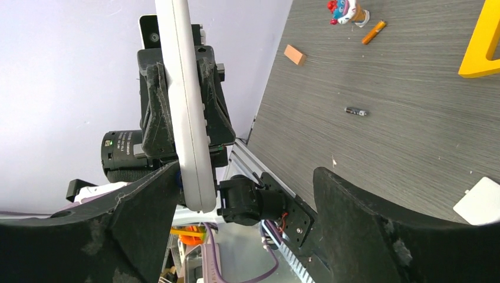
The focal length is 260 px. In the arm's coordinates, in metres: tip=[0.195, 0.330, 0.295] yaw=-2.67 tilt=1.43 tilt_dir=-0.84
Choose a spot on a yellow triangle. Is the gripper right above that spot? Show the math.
Yellow triangle: at (480, 66)
Going straight down, the gripper lands at: (469, 206)
Gap right in the image ≈ 0.056 m
Gap up in the image ≈ 0.141 m
Image right, in the arm's axes = (cos(yaw), sin(yaw)) = (cos(-2.67), sin(-2.67)) = (-0.891, -0.454)
Image up, in the arm's axes = (-sin(yaw), cos(yaw)) = (0.454, -0.891)
Move = gap right · image right + gap up · image up = 0.056 · (-0.891, -0.454) + 0.141 · (0.454, -0.891) = (0.014, -0.151) m
Target = tip + move = (0.195, 0.330) + (0.014, -0.151) = (0.209, 0.179) m
Distance to move = √(0.014² + (-0.151)²) = 0.152 m
Lined up (within 0.02 m)? 0.152 ≥ 0.02, so no
